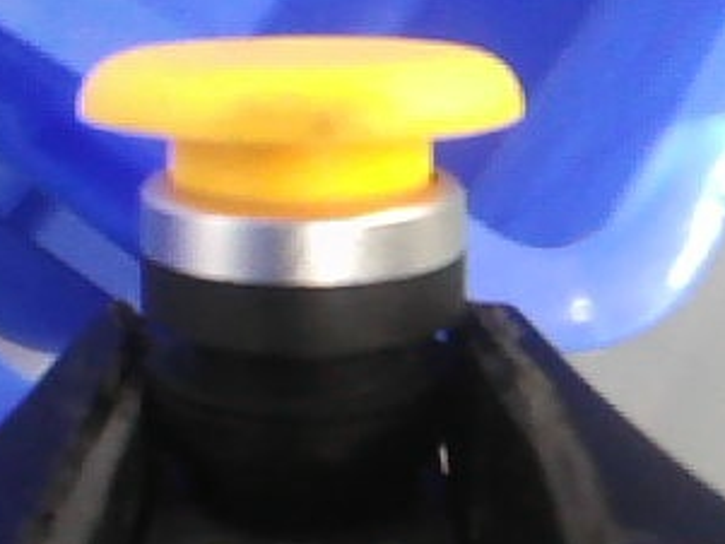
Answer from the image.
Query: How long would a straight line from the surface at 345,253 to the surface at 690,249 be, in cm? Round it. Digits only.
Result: 10
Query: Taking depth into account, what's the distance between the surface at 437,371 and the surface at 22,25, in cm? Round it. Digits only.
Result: 10
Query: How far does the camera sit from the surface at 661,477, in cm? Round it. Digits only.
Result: 8
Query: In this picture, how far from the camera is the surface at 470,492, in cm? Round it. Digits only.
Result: 11
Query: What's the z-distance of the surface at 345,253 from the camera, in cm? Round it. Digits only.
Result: 10
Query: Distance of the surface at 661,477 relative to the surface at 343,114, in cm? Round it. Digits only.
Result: 4
